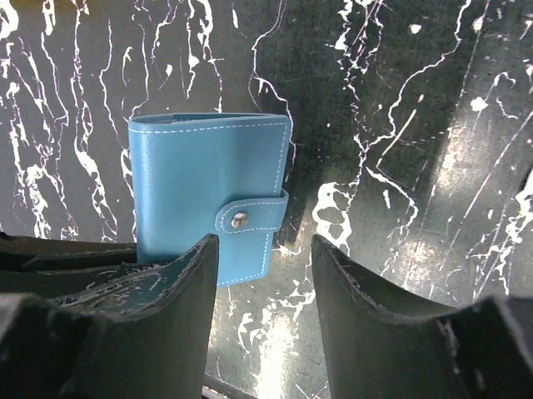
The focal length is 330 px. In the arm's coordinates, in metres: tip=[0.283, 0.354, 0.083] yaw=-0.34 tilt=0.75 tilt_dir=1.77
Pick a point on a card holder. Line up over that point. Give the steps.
Card holder: pixel (208, 170)
Where the gripper would land: (314, 209)
Gap right in the image: about -0.027 m
Gap up in the image: about 0.033 m
Image right, in the arm's axes = (cos(yaw), sin(yaw)) = (cos(-0.34), sin(-0.34)) = (0.943, -0.333)
Image up, in the arm's axes = (-sin(yaw), cos(yaw)) = (0.333, 0.943)
Move = gap right * image right + gap up * image up = -0.027 * (0.943, -0.333) + 0.033 * (0.333, 0.943) = (-0.014, 0.040) m
Goal = tip + move = (0.283, 0.354) + (-0.014, 0.040) = (0.269, 0.394) m
Distance to move = sqrt((-0.014)^2 + 0.040^2) = 0.042 m
Lined up before moving (within 0.02 m)? 0.042 >= 0.02, so no
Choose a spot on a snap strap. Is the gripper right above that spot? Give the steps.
Snap strap: pixel (251, 215)
Where the gripper would land: (314, 209)
Gap right in the image: about -0.017 m
Gap up in the image: about 0.008 m
Image right, in the arm's axes = (cos(yaw), sin(yaw)) = (cos(-0.34), sin(-0.34)) = (0.943, -0.333)
Image up, in the arm's axes = (-sin(yaw), cos(yaw)) = (0.333, 0.943)
Move = gap right * image right + gap up * image up = -0.017 * (0.943, -0.333) + 0.008 * (0.333, 0.943) = (-0.013, 0.013) m
Goal = tip + move = (0.283, 0.354) + (-0.013, 0.013) = (0.270, 0.367) m
Distance to move = sqrt((-0.013)^2 + 0.013^2) = 0.018 m
Lined up (within 0.02 m)? 0.018 < 0.02, so yes
